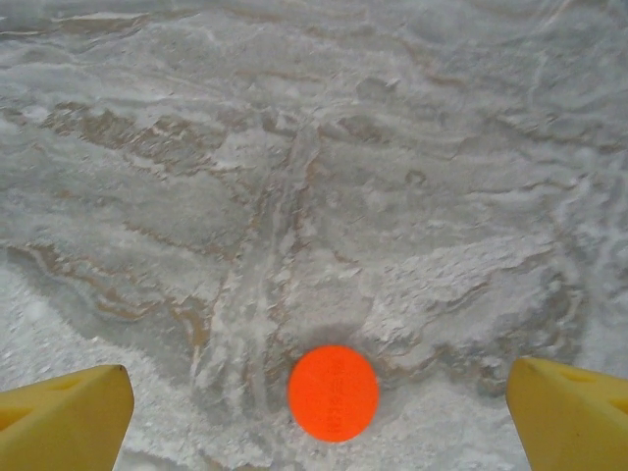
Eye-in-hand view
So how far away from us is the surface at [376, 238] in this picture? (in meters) 0.259
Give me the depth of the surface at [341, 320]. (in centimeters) 24.0
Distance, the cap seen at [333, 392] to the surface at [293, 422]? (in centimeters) 3.3
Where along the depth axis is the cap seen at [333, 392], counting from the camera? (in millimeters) 211
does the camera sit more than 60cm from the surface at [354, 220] No.
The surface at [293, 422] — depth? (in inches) 8.7
